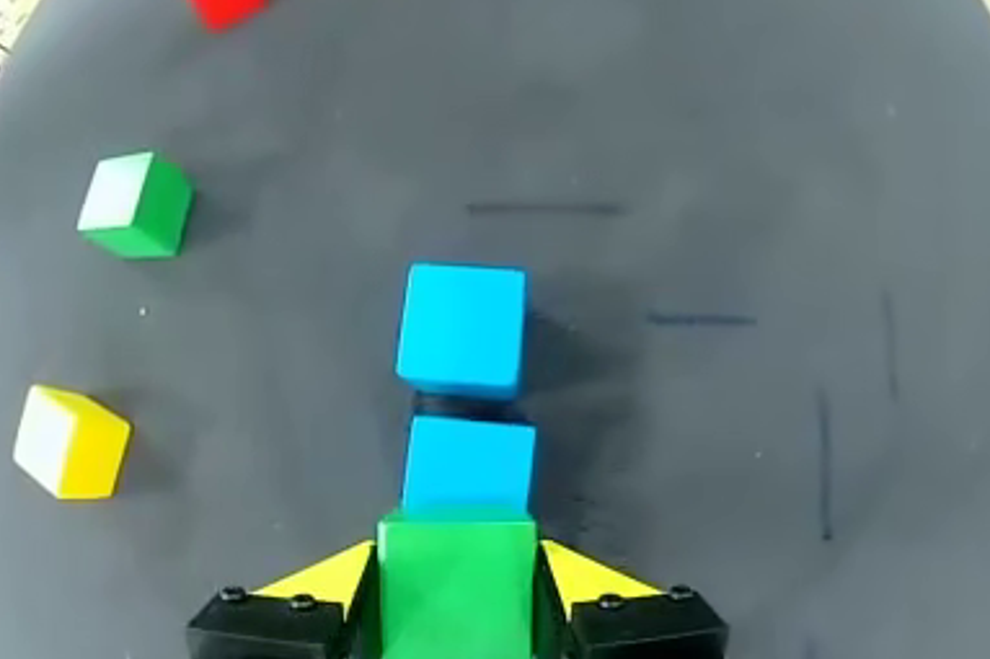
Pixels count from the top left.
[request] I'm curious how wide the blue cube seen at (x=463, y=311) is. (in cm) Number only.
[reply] 3.0
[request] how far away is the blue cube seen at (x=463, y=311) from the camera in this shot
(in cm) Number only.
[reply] 13.7
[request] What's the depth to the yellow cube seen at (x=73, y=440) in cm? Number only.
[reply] 14.2
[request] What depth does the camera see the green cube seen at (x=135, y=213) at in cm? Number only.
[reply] 15.6
